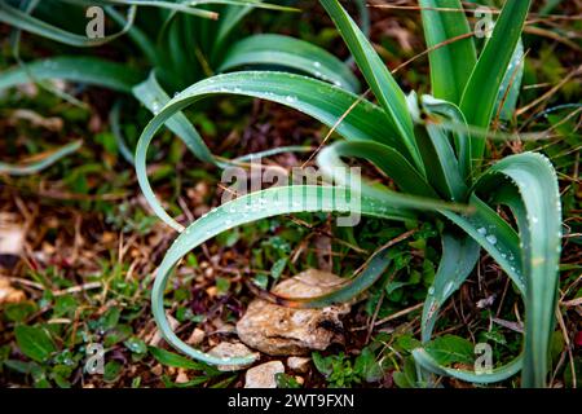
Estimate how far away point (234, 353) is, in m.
0.546
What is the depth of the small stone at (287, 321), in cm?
54.2
